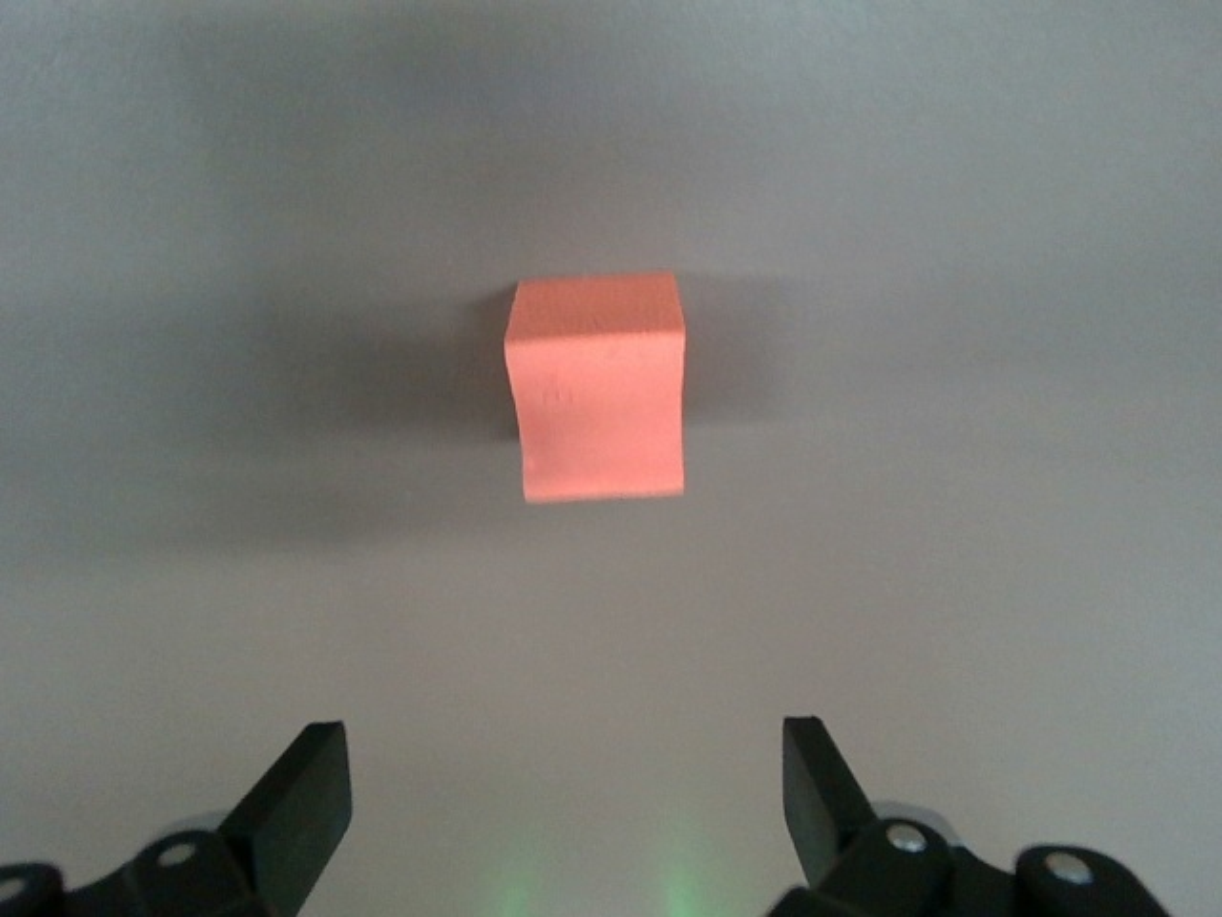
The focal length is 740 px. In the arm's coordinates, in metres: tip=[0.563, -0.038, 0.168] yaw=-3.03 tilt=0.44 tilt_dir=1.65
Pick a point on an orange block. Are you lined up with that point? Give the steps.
Orange block: pixel (592, 342)
Going straight down, the gripper lands at: (584, 471)
Error right in the picture ≈ 0.004 m
Error up in the picture ≈ 0.046 m
Picture right, in the arm's axes = (cos(yaw), sin(yaw)) = (cos(-3.03), sin(-3.03)) = (-0.994, -0.111)
Picture up, in the arm's axes = (-sin(yaw), cos(yaw)) = (0.111, -0.994)
Move = error right × picture right + error up × picture up = 0.004 × (-0.994, -0.111) + 0.046 × (0.111, -0.994) = (0.001, -0.046) m
Goal = tip + move = (0.563, -0.038) + (0.001, -0.046) = (0.564, -0.084) m
Length of the move = √(0.001² + (-0.046)²) = 0.046 m
Lined up (within 0.02 m)? 0.046 ≥ 0.02, so no
